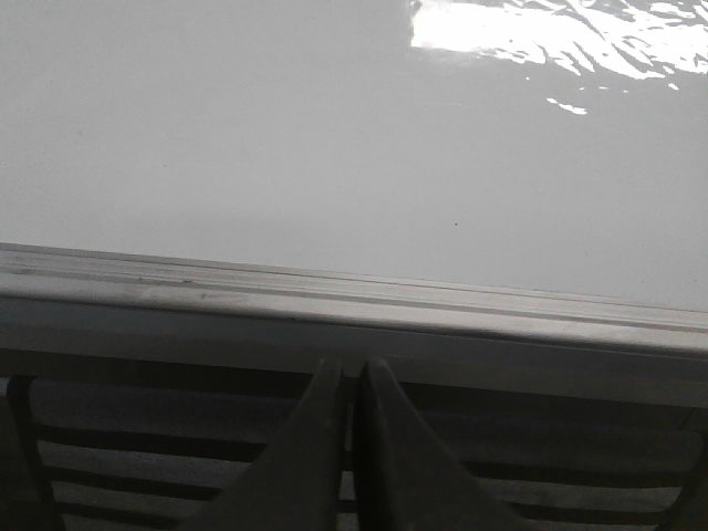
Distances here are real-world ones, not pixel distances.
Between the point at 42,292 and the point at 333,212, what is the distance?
0.10 metres

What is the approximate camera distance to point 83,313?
0.18m

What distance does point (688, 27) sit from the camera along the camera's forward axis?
0.23 meters

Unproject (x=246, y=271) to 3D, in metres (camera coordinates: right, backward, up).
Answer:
(-0.038, -0.193, -0.010)

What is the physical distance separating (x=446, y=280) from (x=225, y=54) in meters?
0.12

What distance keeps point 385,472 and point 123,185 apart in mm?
173

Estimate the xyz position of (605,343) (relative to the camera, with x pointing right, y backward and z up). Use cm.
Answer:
(8.4, -18.5, -3.4)

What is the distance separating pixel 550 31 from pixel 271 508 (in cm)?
21.9

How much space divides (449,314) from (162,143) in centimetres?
12.7

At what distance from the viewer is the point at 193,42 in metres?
0.22

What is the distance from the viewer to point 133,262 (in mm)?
190

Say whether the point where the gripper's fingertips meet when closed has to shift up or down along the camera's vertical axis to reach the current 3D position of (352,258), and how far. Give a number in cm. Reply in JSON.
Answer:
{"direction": "up", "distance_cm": 2.7}

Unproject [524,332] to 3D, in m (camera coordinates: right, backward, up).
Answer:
(0.057, -0.184, -0.030)

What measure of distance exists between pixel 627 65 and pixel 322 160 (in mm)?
131

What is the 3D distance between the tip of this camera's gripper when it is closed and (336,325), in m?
0.07

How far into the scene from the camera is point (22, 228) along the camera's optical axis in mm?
208

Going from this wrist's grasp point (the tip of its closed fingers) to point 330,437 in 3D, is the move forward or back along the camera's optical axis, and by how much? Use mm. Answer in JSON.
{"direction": "back", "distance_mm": 34}

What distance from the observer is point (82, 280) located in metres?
0.18

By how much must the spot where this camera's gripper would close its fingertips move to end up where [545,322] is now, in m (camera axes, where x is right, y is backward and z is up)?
(0.065, -0.069, 0.006)

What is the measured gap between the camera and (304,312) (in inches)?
7.18

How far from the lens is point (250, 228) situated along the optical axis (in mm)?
211

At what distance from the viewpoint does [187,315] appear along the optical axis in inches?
7.20
